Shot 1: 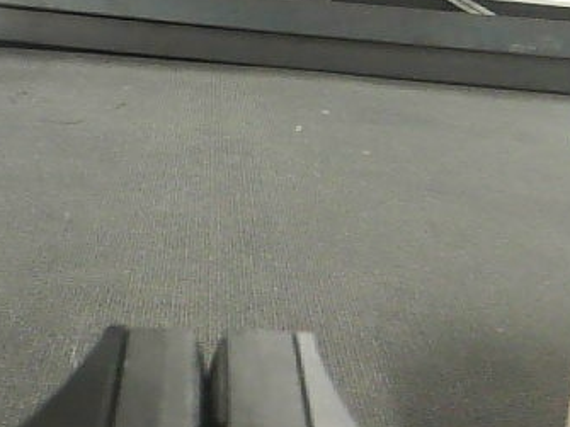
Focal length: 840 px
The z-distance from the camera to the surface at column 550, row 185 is 27.3 inches.
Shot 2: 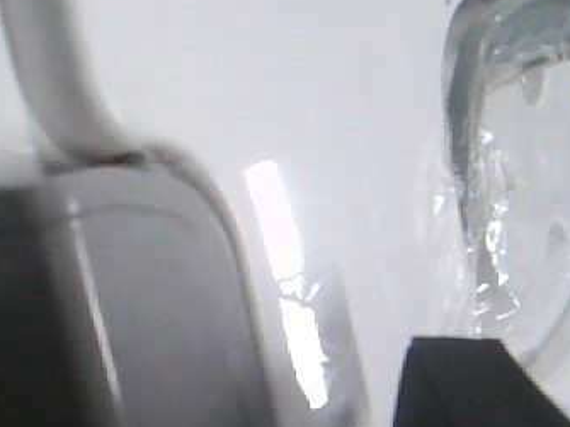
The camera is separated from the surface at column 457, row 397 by 3.8 inches.
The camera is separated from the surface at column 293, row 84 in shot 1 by 36.0 inches.
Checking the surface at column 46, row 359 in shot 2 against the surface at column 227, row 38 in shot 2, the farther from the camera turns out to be the surface at column 227, row 38 in shot 2.
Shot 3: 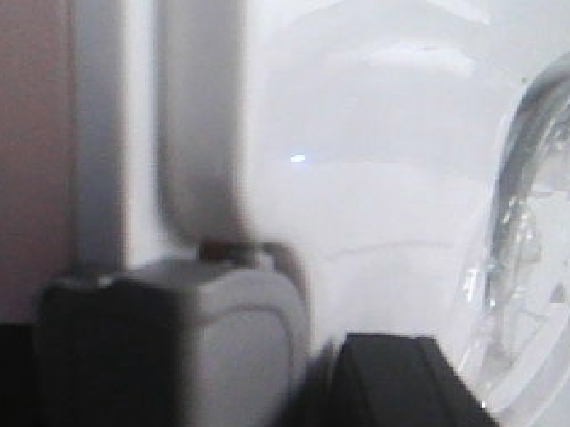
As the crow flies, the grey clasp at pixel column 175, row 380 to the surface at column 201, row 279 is 0.4 inches.
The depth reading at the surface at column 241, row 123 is 3.7 inches.
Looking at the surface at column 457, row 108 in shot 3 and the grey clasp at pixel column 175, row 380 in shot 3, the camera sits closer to the grey clasp at pixel column 175, row 380 in shot 3.
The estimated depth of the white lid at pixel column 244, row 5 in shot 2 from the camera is 4.7 inches.
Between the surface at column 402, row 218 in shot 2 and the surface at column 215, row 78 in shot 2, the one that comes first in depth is the surface at column 215, row 78 in shot 2.
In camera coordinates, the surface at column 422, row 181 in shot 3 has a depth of 5.4 inches.
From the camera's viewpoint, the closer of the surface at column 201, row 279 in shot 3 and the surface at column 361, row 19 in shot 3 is the surface at column 201, row 279 in shot 3.
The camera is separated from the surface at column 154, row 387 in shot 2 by 3.5 inches.
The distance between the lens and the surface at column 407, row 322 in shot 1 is 17.7 inches.
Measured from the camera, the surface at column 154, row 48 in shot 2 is 4.1 inches away.
